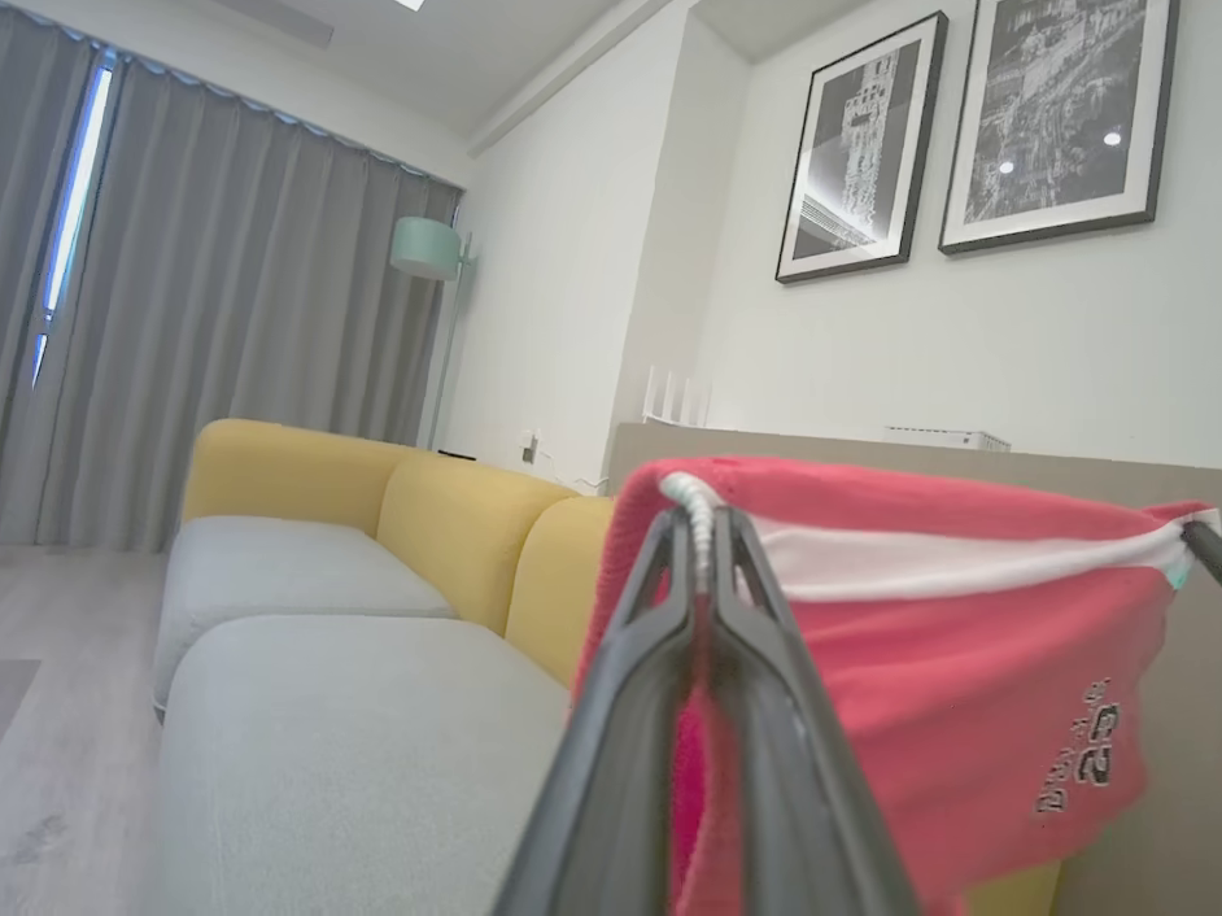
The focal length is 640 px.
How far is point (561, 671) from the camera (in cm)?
125.4
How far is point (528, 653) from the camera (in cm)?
137.5
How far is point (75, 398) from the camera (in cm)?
249.8
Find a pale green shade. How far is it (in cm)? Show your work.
Pixel: (422, 243)
Opposite edges: (394, 243), (460, 254)
Apparent span = sqrt((460 - 394)^2 + (254 - 243)^2) = 67 px
Real span: about 27.8 cm
Depth = focal length * real span / apparent span = 640 * 27.8 / 67 = 265.6 cm
